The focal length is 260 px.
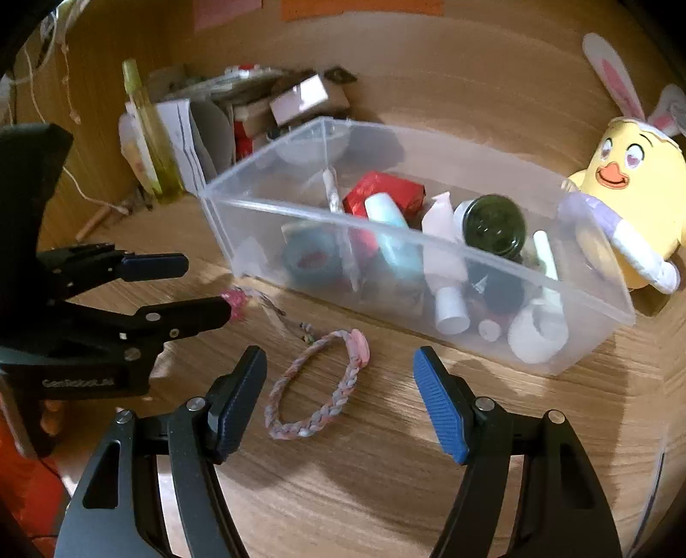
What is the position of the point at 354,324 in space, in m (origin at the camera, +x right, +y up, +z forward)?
(0.011, -0.025, 0.168)

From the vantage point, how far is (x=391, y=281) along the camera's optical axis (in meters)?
0.133

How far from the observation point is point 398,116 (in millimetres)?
282

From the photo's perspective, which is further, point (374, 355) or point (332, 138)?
point (332, 138)

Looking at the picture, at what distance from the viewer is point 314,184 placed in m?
0.254

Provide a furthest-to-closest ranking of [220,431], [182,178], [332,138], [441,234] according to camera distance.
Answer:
[182,178] > [332,138] > [441,234] > [220,431]

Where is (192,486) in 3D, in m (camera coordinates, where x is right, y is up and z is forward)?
(-0.032, -0.045, 0.040)

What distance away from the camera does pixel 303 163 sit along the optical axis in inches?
8.96

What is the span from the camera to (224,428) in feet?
0.202

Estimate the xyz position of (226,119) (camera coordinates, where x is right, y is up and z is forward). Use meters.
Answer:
(-0.131, 0.195, 0.247)

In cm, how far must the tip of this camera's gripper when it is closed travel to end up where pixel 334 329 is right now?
3.9

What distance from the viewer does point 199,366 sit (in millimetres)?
151

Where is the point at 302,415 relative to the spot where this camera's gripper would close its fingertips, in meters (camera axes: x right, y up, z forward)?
(-0.020, -0.034, 0.002)

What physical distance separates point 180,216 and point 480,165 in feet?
1.090

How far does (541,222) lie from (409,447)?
0.771 ft

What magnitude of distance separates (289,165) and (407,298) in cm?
15.3

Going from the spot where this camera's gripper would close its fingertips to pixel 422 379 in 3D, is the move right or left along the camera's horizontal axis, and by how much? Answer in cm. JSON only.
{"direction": "right", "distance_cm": 3.5}

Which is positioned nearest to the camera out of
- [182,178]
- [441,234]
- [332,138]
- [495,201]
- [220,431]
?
[220,431]

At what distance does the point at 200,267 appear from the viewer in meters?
0.213

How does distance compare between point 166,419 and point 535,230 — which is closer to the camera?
point 166,419

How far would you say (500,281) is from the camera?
99mm

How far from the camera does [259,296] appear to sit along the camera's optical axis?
0.616 feet

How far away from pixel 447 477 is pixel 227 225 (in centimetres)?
19.4

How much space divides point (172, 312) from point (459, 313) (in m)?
0.145

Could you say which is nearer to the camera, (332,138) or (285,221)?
(285,221)

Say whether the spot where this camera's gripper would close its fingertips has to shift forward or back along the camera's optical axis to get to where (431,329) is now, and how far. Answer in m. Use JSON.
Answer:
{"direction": "forward", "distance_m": 0.021}

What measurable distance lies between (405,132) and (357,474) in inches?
10.16
